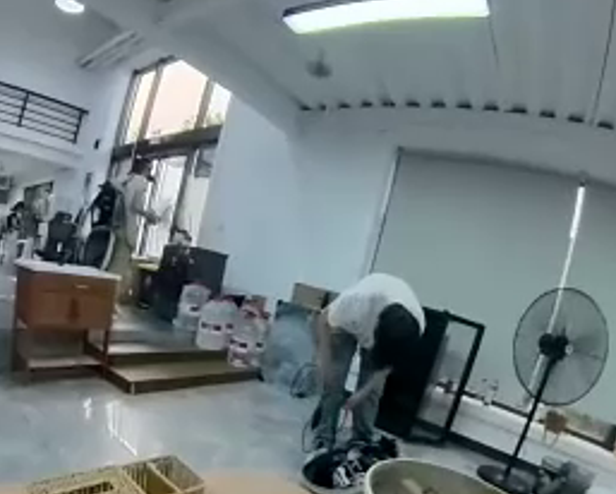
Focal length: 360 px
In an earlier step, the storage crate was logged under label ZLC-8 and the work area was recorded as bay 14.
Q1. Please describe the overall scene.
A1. The photo shows a tilted view of a bright, high-ceilinged indoor space with white walls and a shiny floor. A person is bending over near the centre, with a standing fan to the right and large clear bottles beside low wooden steps to the left. Further back, another person stands near tall windows.

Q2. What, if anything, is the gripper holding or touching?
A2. No gripper is visible in the photo, and nothing can be seen being held by one.

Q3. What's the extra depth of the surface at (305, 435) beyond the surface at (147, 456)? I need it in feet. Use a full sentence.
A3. In this image, the surface at (305, 435) is behind the surface at (147, 456) by roughly 2.7 ft.

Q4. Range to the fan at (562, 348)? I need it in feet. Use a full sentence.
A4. The image puts the fan at (562, 348) at a depth of 7.6 ft.

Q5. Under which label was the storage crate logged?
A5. The storage crate was logged under label ZLC-8.

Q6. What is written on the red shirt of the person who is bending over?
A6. The shirt is white, not red.

